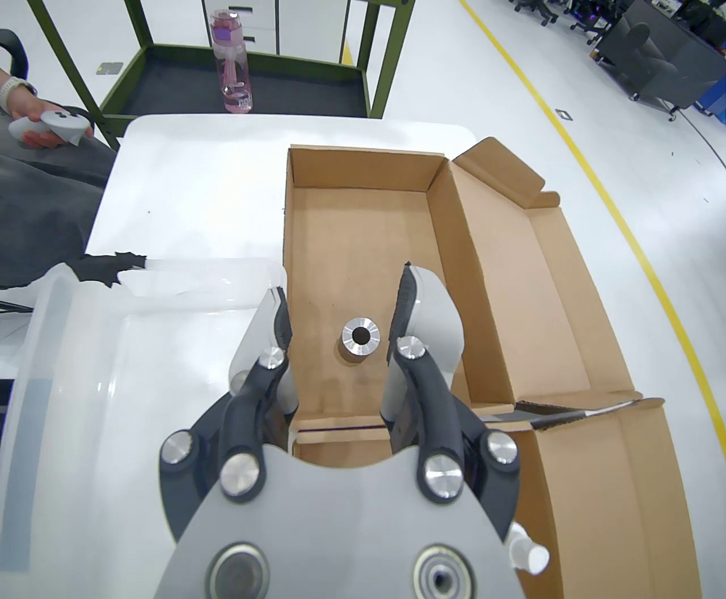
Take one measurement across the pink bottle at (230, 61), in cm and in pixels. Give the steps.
True span ≈ 7.5 cm
Edges: (216, 64), (247, 59)
Apparent span = √((247 - 216)² + (64 - 59)²) = 31 px
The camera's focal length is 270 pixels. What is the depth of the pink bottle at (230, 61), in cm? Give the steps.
Depth = focal length · true span / apparent span = 270 · 7.5 / 31 = 65.3 cm
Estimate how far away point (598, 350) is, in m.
0.364
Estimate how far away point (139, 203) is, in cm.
35.7
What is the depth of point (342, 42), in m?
1.481
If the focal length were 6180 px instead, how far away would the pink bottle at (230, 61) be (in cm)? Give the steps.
Depth = focal length · true span / apparent span = 6180 · 7.5 / 31 = 1495.2 cm
